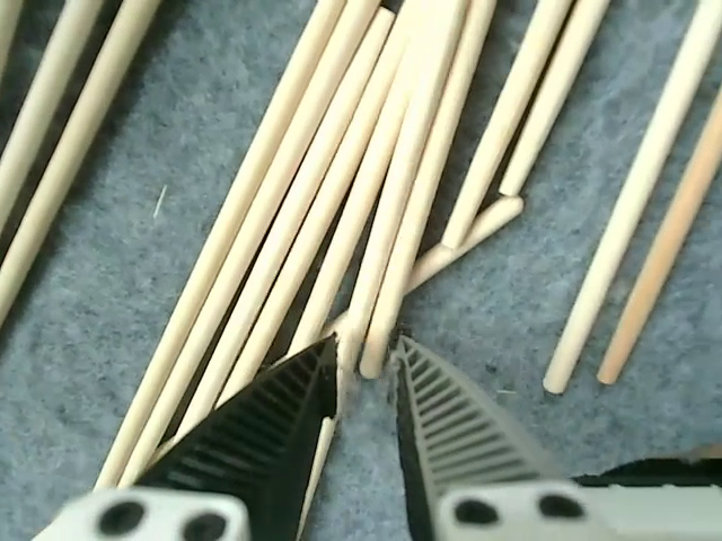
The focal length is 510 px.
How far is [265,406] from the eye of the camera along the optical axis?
0.101 m

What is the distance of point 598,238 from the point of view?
0.405ft

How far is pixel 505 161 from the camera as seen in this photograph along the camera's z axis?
117mm

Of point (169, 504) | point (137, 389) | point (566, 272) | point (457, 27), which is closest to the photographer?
point (169, 504)

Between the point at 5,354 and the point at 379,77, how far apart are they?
0.429 feet

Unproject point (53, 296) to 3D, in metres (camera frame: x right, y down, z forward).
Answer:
(-0.082, 0.007, 0.137)

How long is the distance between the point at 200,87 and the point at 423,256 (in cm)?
6.5

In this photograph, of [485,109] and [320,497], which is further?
[320,497]

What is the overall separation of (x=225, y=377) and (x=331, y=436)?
1.44 inches

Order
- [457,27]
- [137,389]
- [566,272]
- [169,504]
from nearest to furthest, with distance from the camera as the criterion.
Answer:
[169,504]
[457,27]
[566,272]
[137,389]

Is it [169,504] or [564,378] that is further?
[564,378]

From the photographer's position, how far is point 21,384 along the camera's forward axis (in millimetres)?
151

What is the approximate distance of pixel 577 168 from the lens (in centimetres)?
11.7

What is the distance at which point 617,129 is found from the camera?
112 mm

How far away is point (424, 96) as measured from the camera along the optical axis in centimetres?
10.8

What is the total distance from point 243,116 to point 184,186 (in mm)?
23

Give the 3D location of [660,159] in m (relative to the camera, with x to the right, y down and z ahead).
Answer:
(0.065, -0.024, 0.111)

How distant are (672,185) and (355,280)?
77 millimetres

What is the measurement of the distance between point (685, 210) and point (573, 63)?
0.043m

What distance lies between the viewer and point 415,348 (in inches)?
4.77

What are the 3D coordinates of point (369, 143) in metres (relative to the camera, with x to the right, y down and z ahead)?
(0.002, -0.029, 0.115)

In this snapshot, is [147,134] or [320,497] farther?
[320,497]

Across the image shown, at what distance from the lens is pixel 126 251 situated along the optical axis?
129mm
